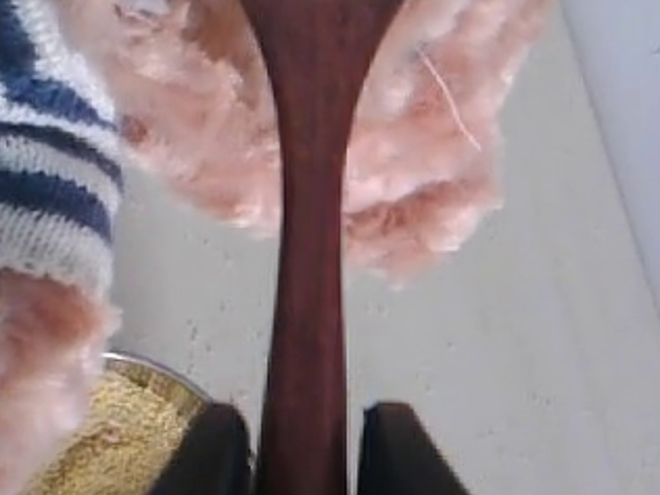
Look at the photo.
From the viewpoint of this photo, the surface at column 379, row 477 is 0.100 meters away.
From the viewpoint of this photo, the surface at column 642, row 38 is 0.495 meters away.
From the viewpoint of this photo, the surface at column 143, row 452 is 0.343 meters away.
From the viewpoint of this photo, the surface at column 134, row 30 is 0.192 meters away.
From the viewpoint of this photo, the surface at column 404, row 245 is 0.252 meters away.
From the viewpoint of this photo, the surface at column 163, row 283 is 0.403 meters away.
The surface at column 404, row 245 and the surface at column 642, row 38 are 0.294 meters apart.
